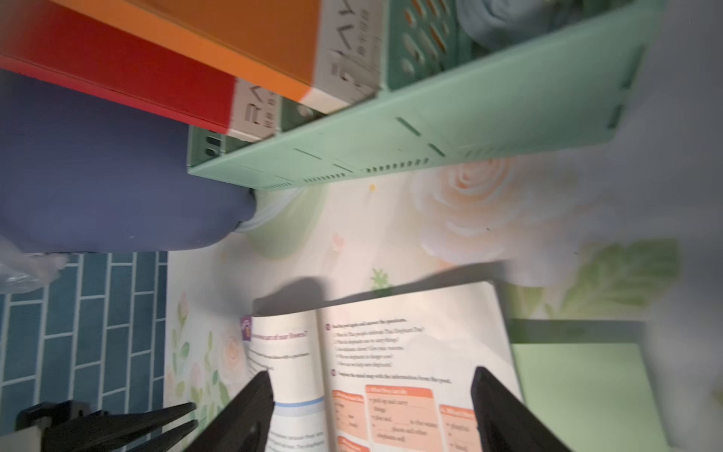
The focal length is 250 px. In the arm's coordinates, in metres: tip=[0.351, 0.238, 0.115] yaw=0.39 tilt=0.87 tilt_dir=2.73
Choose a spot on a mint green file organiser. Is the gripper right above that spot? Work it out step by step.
Mint green file organiser: at (540, 96)
Spot straight below the gripper: (457, 327)
Gap right in the picture ≈ 0.059 m
Gap up in the picture ≈ 0.100 m
Picture right, in the arm's axes = (cos(yaw), sin(yaw)) = (cos(0.39), sin(0.39)) = (0.925, 0.380)
Picture up, in the arm's axes = (-sin(yaw), cos(yaw)) = (-0.380, 0.925)
Move = gap right × picture right + gap up × picture up = 0.059 × (0.925, 0.380) + 0.100 × (-0.380, 0.925) = (0.017, 0.115) m
Target = tip + move = (0.351, 0.238) + (0.017, 0.115) = (0.368, 0.353) m
Length of the move = √(0.017² + 0.115²) = 0.116 m
Lined up (within 0.02 m)? 0.116 ≥ 0.02, so no
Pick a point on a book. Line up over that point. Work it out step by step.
Book: at (370, 366)
Spot straight below the gripper: (457, 327)
Gap right in the picture ≈ -0.071 m
Gap up in the picture ≈ -0.039 m
Picture right, in the arm's axes = (cos(yaw), sin(yaw)) = (cos(0.39), sin(0.39)) = (0.925, 0.380)
Picture up, in the arm's axes = (-sin(yaw), cos(yaw)) = (-0.380, 0.925)
Move = gap right × picture right + gap up × picture up = -0.071 × (0.925, 0.380) + (-0.039) × (-0.380, 0.925) = (-0.051, -0.063) m
Target = tip + move = (0.351, 0.238) + (-0.051, -0.063) = (0.300, 0.175) m
Length of the move = √((-0.051)² + (-0.063)²) = 0.081 m
Already lined up (within 0.02 m)? 0.081 ≥ 0.02, so no
